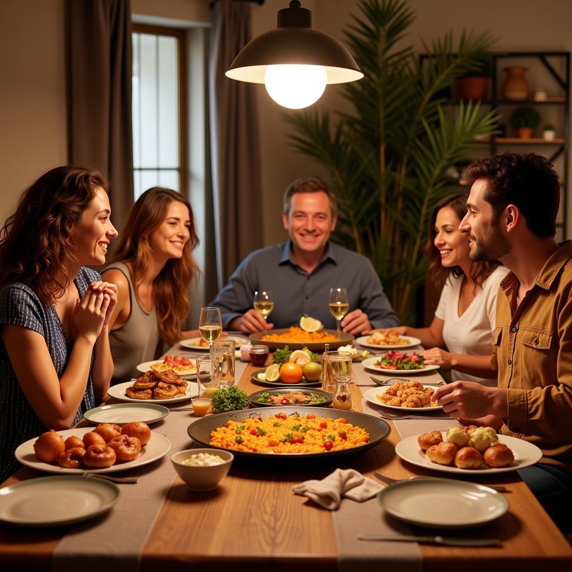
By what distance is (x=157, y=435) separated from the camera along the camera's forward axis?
1667 mm

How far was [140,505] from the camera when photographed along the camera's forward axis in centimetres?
131

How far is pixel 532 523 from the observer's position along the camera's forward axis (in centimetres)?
124

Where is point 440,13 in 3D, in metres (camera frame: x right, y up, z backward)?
(1.30, 2.29, -5.75)

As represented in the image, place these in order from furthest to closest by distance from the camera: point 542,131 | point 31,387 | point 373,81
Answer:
point 542,131, point 373,81, point 31,387

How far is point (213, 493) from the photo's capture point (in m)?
1.39

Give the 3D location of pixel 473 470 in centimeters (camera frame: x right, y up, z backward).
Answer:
(40, -39, -145)

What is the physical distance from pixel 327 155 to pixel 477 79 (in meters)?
1.51

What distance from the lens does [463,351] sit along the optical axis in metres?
3.07

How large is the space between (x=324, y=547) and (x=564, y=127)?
552cm

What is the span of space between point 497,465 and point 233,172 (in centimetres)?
386

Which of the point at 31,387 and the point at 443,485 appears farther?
the point at 31,387

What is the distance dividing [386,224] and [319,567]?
4349 mm

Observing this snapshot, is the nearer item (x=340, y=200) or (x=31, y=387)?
(x=31, y=387)

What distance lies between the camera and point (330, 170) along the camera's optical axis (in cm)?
509

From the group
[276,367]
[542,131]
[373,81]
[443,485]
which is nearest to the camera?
[443,485]

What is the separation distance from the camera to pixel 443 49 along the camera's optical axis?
524 cm

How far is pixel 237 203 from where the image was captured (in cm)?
505

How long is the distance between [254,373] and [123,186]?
2.54 meters

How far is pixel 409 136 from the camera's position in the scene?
16.6ft

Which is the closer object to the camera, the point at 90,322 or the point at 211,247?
the point at 90,322

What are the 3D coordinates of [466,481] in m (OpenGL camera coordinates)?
(0.37, -0.40, -1.41)

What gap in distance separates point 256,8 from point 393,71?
1129 millimetres
